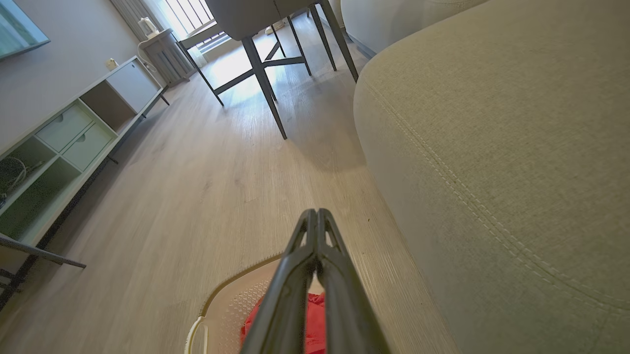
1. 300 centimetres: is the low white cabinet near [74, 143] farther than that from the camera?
Nope.
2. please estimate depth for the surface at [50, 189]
Roughly 144.7 centimetres.
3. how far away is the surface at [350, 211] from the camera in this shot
Roughly 66.9 centimetres.
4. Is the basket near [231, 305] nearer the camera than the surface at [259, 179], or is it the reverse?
The basket near [231, 305].
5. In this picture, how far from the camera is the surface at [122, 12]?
Roughly 287.1 centimetres.
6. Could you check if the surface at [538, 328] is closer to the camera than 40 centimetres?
Yep.
